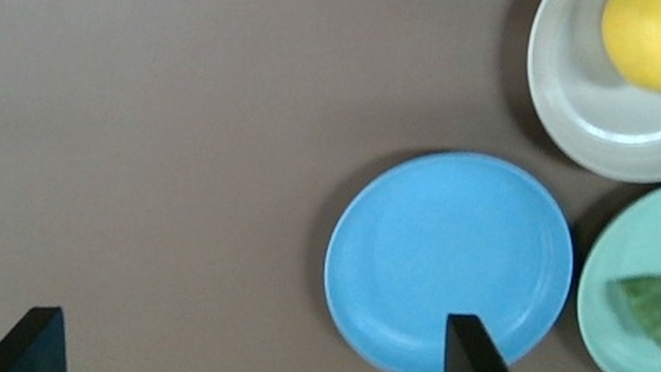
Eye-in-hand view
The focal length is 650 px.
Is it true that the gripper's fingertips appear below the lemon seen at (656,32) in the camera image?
yes
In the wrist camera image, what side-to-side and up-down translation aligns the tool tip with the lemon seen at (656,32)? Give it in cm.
25.1 centimeters right / 8.4 centimeters up
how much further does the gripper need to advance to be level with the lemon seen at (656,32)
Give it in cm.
27.4 centimeters
